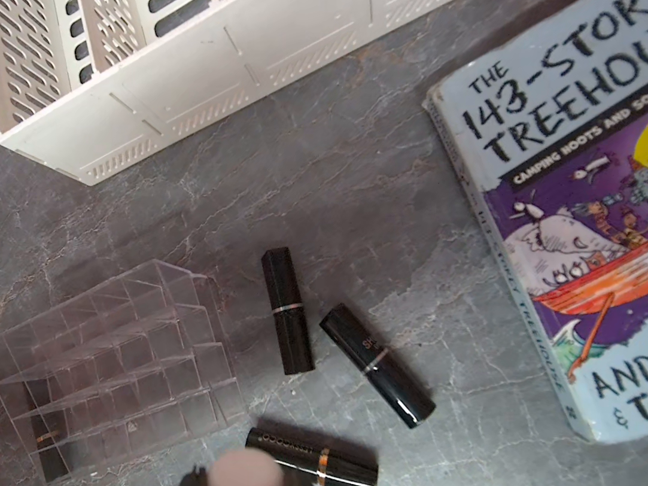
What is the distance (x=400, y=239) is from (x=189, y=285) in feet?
0.49

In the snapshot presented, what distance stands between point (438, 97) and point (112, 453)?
31.7 centimetres

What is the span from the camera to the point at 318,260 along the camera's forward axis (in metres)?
0.28

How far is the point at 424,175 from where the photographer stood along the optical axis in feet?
0.91

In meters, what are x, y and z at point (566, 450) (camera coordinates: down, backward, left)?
(0.104, -0.241, -0.125)

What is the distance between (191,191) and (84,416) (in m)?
0.18

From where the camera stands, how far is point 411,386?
24.0 cm

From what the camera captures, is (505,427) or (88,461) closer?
(505,427)

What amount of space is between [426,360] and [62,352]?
274 mm

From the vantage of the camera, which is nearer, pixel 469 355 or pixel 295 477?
pixel 295 477

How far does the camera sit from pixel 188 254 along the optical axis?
0.29m

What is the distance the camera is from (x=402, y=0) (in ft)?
0.89

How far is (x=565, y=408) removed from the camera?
0.779 ft

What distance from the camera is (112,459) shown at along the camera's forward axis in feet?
0.89

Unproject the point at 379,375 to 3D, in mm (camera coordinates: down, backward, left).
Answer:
(72, -242, -30)

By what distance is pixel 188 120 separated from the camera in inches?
11.33

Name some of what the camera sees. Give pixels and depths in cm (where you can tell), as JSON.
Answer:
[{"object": "table", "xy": [288, 319], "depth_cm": 25.4}, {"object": "pale blue Treehouse book", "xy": [637, 195], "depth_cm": 23.2}, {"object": "clear organizer", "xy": [170, 282]}]
